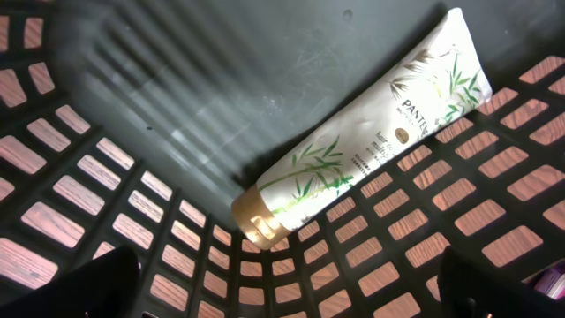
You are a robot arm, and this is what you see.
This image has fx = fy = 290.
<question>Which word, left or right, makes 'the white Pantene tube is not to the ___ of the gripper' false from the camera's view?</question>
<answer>Right</answer>
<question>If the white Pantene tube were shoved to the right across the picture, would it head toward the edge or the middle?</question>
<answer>The edge</answer>
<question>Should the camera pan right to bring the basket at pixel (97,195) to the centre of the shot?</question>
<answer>No</answer>
